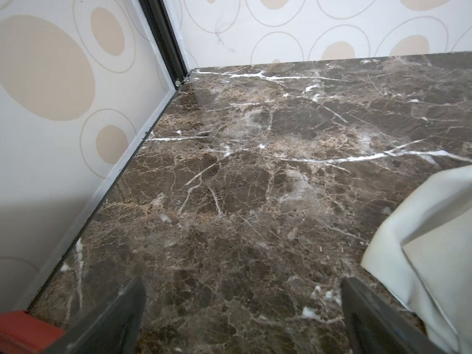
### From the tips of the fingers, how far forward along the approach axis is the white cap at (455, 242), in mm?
Close to 30 millimeters.

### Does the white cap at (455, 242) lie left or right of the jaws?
Hmm, right.

